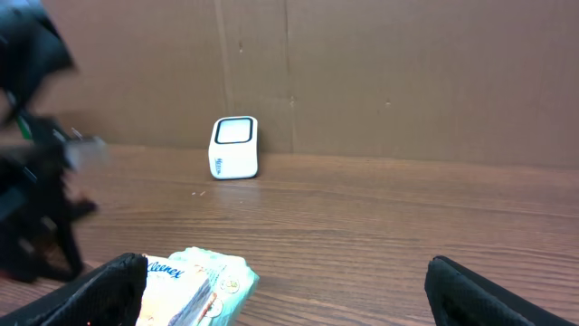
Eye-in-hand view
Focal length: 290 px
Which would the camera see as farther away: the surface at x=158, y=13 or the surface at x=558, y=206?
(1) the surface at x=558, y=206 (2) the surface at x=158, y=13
(2)
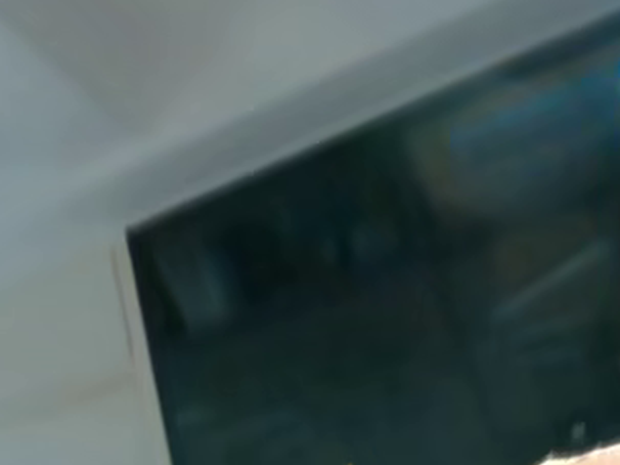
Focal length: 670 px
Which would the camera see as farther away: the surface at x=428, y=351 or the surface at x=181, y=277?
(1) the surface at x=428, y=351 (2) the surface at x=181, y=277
(2)
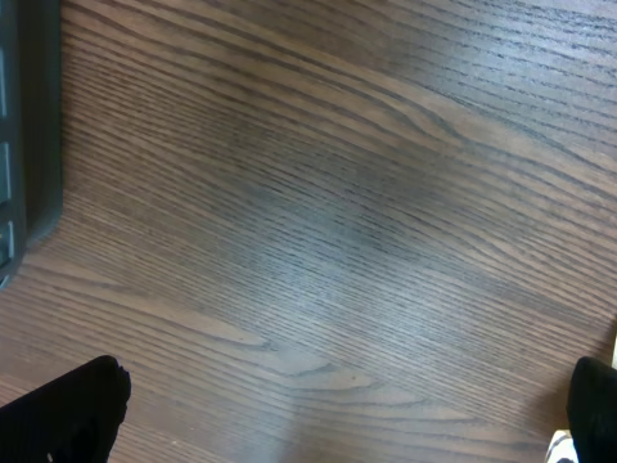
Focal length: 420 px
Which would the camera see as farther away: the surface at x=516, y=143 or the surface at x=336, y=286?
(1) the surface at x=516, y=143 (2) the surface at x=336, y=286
(2)
